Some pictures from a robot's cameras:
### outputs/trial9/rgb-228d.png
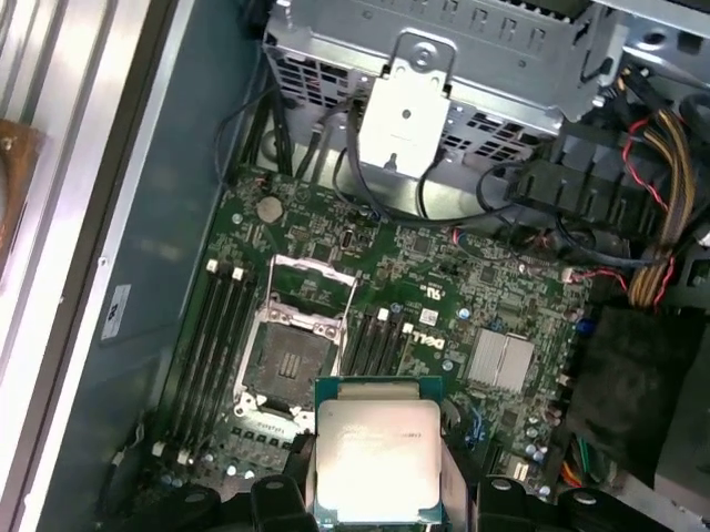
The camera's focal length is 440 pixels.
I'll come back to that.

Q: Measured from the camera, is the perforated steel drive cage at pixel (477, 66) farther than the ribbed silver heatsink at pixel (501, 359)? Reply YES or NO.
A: NO
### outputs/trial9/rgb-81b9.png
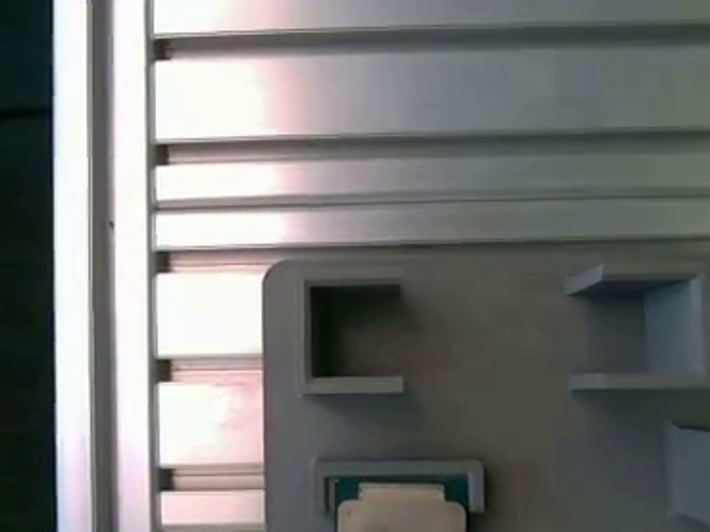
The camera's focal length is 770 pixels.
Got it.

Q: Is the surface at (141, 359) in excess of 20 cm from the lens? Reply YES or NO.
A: YES
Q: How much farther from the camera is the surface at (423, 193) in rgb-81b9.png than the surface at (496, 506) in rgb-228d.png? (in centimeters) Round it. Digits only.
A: 19
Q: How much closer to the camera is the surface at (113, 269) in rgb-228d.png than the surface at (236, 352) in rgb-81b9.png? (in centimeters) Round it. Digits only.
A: 7
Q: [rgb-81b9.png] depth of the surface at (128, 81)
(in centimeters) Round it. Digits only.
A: 29
